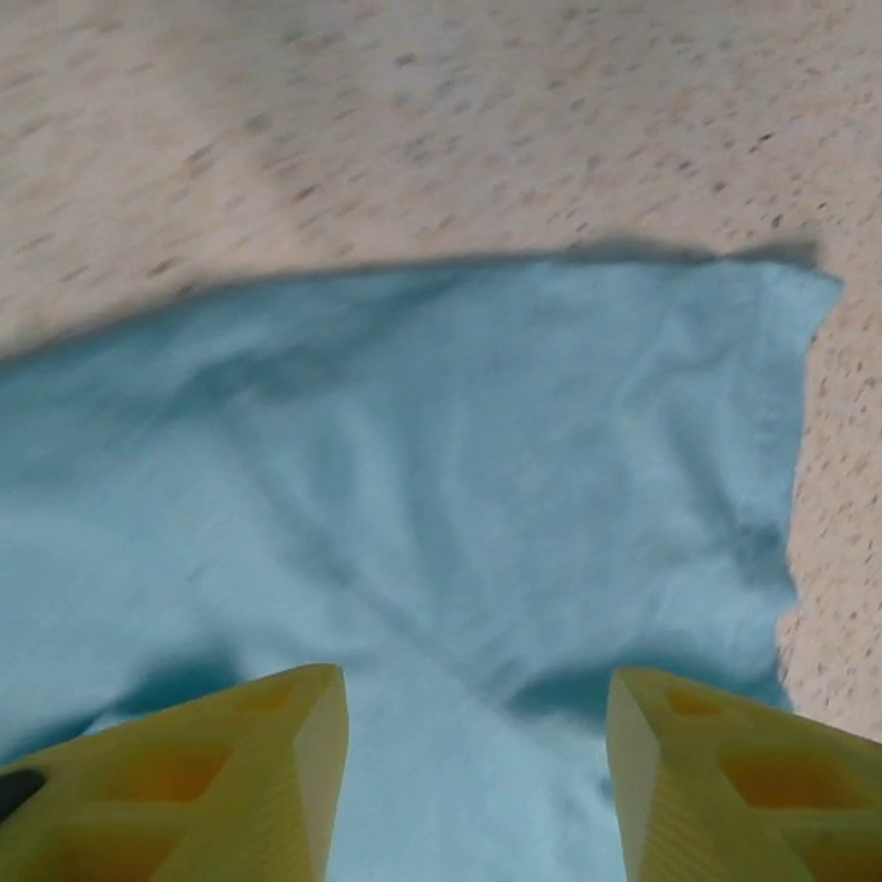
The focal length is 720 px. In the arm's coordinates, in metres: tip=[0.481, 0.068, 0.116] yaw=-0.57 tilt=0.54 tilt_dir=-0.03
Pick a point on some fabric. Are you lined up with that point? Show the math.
Fabric: pixel (476, 486)
Where the gripper would land: (292, 500)
Offset right in the picture ≈ 0.052 m
Offset up in the picture ≈ -0.002 m
Picture right, in the arm's axes = (cos(yaw), sin(yaw)) = (cos(-0.57), sin(-0.57)) = (0.842, -0.540)
Picture up, in the arm's axes = (-sin(yaw), cos(yaw)) = (0.540, 0.842)
Move = offset right × picture right + offset up × picture up = 0.052 × (0.842, -0.540) + (-0.002) × (0.540, 0.842) = (0.043, -0.030) m
Target = tip + move = (0.481, 0.068) + (0.043, -0.030) = (0.524, 0.038) m
Length of the move = √(0.043² + (-0.030)²) = 0.052 m
Lined up (within 0.02 m)? 0.052 ≥ 0.02, so no
